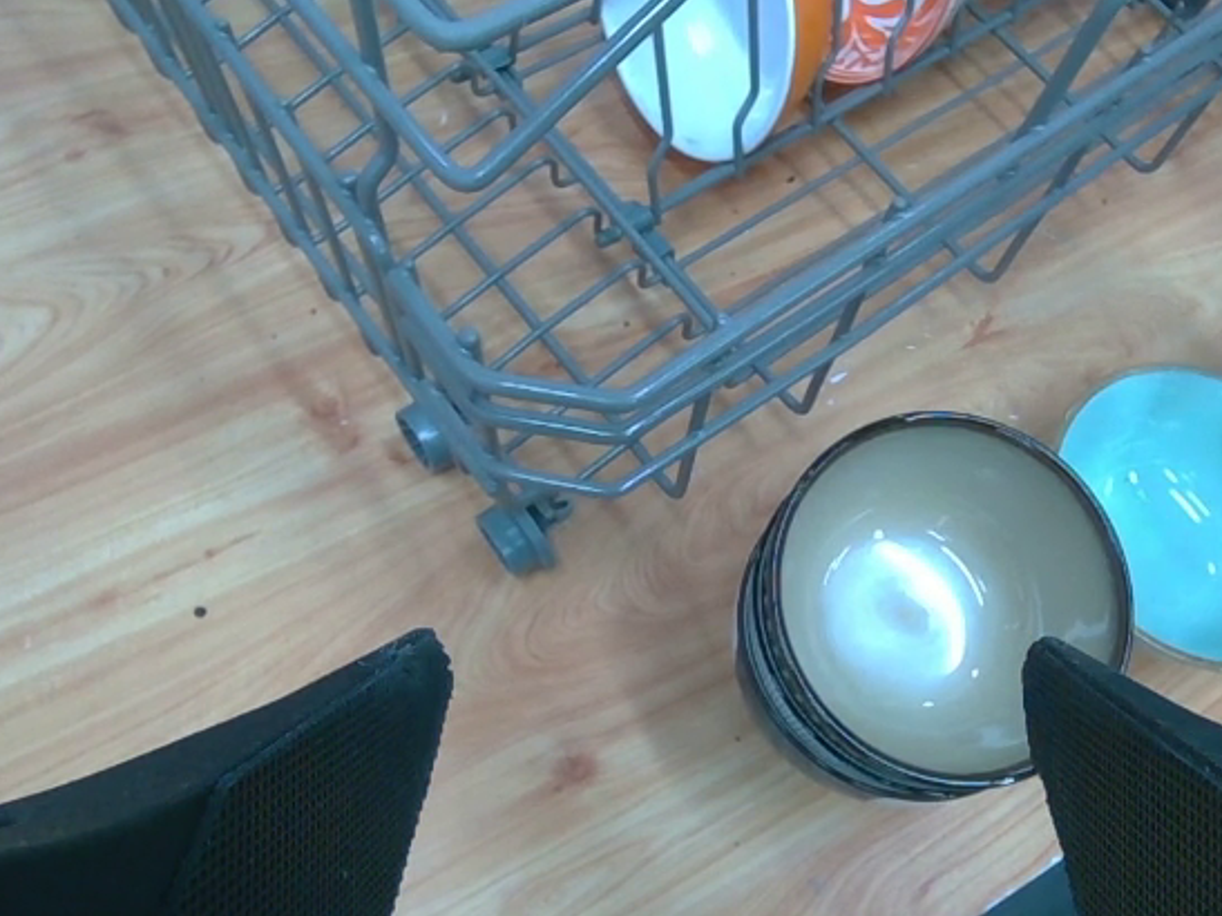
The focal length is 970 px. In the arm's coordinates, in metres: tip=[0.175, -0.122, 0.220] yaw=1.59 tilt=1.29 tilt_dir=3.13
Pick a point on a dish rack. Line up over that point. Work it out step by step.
Dish rack: at (597, 289)
Going straight down, the gripper lands at: (664, 819)
Offset right in the picture ~ -0.041 m
Offset up in the picture ~ 0.216 m
Picture right, in the arm's axes = (cos(yaw), sin(yaw)) = (cos(1.59), sin(1.59)) = (-0.019, 1.000)
Picture up, in the arm's axes = (-sin(yaw), cos(yaw)) = (-1.000, -0.019)
Move = offset right * picture right + offset up * picture up = -0.041 * (-0.019, 1.000) + 0.216 * (-1.000, -0.019) = (-0.215, -0.045) m
New position = tip + move = (0.175, -0.122) + (-0.215, -0.045) = (-0.040, -0.167) m
Length of the move = sqrt((-0.215)**2 + (-0.045)**2) = 0.220 m
Lined up to begin with (within 0.02 m)? 0.220 >= 0.02, so no
